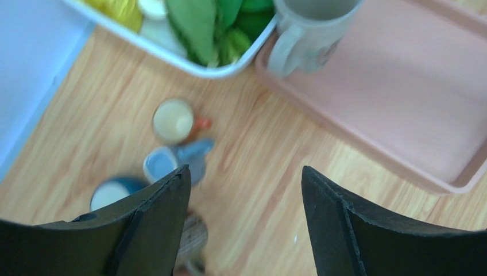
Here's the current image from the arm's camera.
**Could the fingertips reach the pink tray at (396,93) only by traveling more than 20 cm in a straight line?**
yes

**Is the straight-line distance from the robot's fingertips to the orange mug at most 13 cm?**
no

